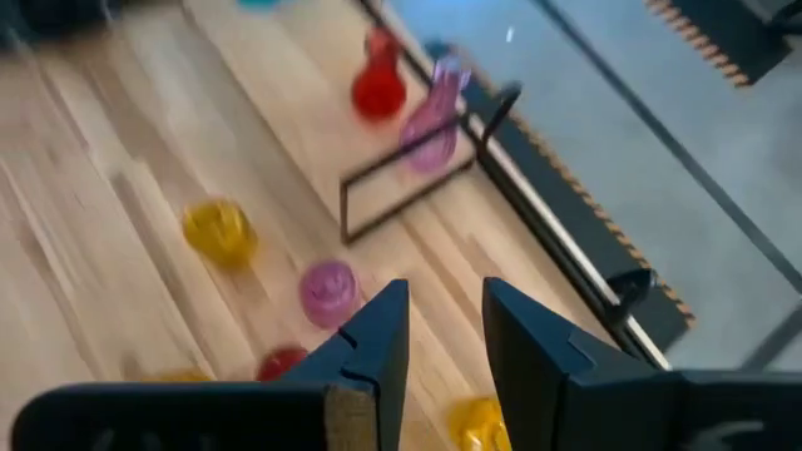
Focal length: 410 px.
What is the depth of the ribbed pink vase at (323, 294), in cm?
39.6
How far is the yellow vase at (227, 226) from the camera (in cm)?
39.6
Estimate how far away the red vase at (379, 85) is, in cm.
46.9
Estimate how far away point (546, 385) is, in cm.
6.7
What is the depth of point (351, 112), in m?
0.508
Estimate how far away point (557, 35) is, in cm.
185.5
